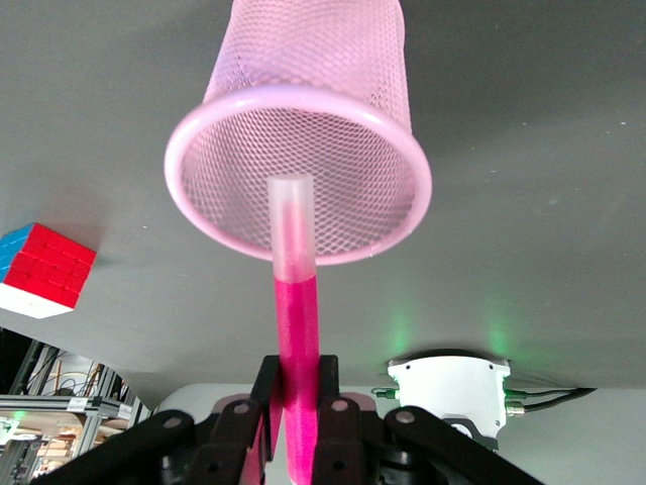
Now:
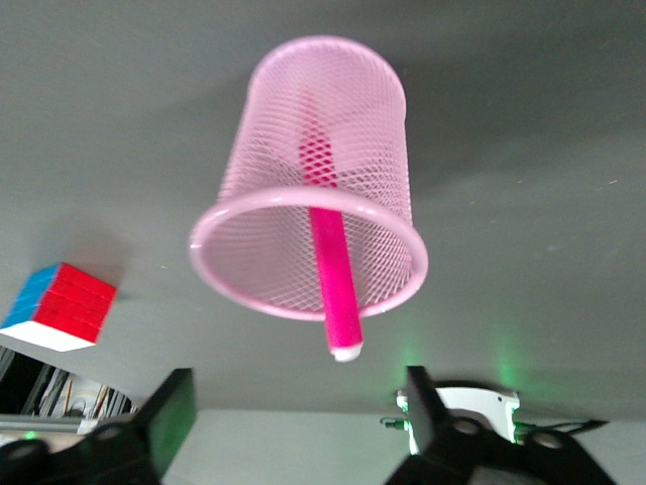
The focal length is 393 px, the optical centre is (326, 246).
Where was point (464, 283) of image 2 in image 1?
[460, 242]
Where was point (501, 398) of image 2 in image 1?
[492, 366]
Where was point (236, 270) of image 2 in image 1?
[218, 206]
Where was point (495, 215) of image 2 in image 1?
[495, 164]
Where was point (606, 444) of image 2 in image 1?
[592, 409]
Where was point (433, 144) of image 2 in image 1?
[433, 79]
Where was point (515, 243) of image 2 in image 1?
[515, 195]
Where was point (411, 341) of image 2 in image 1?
[403, 306]
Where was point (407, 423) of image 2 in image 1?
[397, 393]
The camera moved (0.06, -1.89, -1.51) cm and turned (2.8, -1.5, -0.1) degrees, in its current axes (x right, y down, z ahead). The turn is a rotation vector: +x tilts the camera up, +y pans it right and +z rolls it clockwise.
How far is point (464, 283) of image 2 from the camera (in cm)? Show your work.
Match in image 1: (460, 242)
Lens distortion: small
Without the rotation = (460, 242) rotated by (-2.8, 1.5, 0.1) degrees = (472, 262)
Shift in y = 262 - 283 = -21 px
Pixels from centre = 262 - 246 = 16 px
Depth = (focal length * move down - pixels from centre * move ahead) / shift = (393 * (-1.89) - 16 * (-1.51)) / (-21) = (-742.77 - (-24.16)) / (-21) = -718.61 / (-21) = 34.2 cm
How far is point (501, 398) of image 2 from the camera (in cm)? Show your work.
Match in image 1: (492, 366)
Lens distortion: small
Without the rotation = (492, 366) rotated by (-2.8, 1.5, 0.1) degrees = (507, 389)
Shift in y = 389 - 398 = -9 px, too small to triangulate
Estimated depth ≈ 57.4 cm
